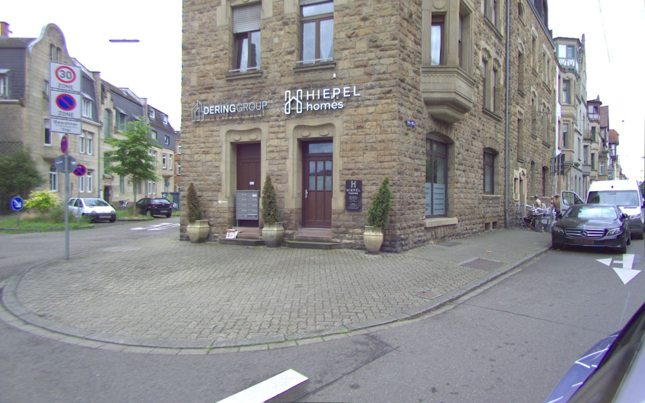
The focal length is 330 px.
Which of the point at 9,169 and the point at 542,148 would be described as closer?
the point at 542,148

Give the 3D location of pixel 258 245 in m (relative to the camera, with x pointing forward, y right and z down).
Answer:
(9.60, -1.71, 1.34)

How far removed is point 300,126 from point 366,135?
6.50 feet

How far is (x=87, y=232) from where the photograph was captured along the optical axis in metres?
15.1

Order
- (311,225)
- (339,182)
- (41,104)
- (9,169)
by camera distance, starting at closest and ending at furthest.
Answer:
(339,182) < (311,225) < (9,169) < (41,104)

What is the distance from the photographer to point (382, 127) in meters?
8.85

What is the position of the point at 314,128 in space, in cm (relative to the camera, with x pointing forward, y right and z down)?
(954, -11, -191)

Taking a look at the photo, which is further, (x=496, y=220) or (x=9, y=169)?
(x=9, y=169)

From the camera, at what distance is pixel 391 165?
8.78 m

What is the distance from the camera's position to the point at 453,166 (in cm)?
1159

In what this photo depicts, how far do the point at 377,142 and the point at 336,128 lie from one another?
122 cm

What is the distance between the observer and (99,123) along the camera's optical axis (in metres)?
34.3

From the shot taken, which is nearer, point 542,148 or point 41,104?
point 542,148

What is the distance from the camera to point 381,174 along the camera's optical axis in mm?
8886

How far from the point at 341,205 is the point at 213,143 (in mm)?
4537

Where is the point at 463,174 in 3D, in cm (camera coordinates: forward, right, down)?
(1196, 520, -81)

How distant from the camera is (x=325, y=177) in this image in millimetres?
10057

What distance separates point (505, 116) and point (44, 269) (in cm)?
1770

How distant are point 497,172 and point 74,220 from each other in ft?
67.6

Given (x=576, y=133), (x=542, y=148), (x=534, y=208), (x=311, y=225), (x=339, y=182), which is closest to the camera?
(x=339, y=182)

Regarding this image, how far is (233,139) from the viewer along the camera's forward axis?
10.4 m

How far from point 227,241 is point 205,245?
2.05 feet

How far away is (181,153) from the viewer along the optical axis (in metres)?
10.9
